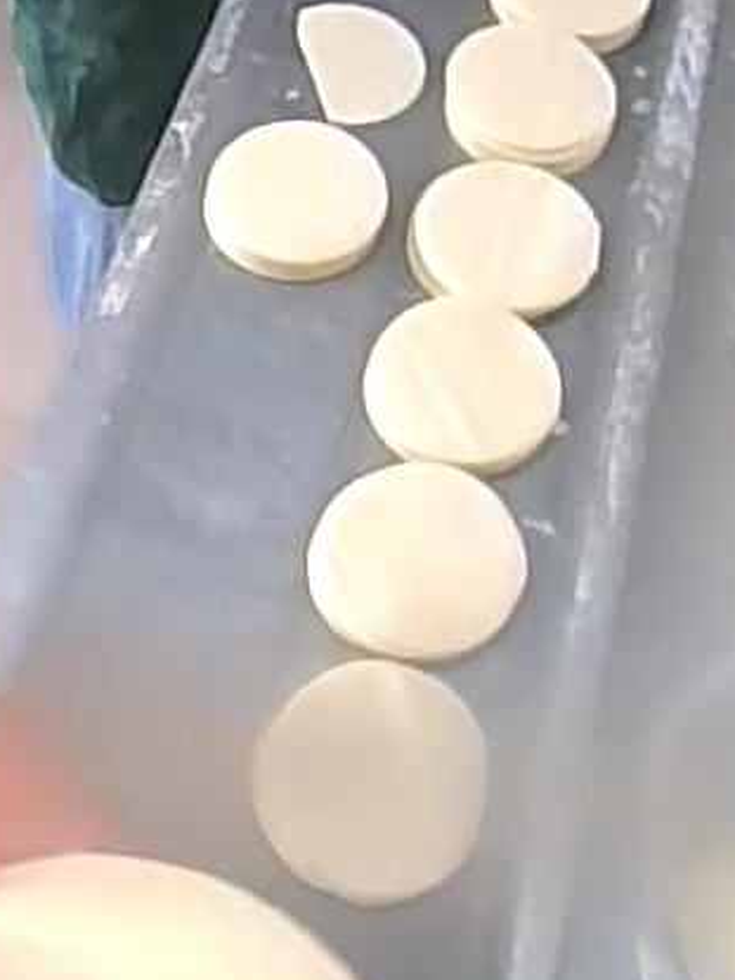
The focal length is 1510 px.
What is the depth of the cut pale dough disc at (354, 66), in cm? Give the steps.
Edges: (304, 66), (427, 66)
Real size ≈ 6.7 cm
Size in pixels = 427 − 304 = 123 px
Distance from the camera = focal length × real size ÷ size in pixels = 1510 × 6.7 ÷ 123 = 82.3 cm
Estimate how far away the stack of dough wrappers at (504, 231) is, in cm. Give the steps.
Edges: (408, 241), (602, 241)
Real size ≈ 9.5 cm
Size in pixels = 602 − 408 = 194 px
Distance from the camera = focal length × real size ÷ size in pixels = 1510 × 9.5 ÷ 194 = 73.9 cm
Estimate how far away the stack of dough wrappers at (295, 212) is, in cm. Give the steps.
Edges: (201, 202), (389, 202)
Real size ≈ 9.3 cm
Size in pixels = 389 − 201 = 188 px
Distance from the camera = focal length × real size ÷ size in pixels = 1510 × 9.3 ÷ 188 = 74.7 cm
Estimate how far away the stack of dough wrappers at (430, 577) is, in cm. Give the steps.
Edges: (305, 564), (528, 564)
Real size ≈ 9.4 cm
Size in pixels = 528 − 305 = 223 px
Distance from the camera = focal length × real size ÷ size in pixels = 1510 × 9.4 ÷ 223 = 63.7 cm
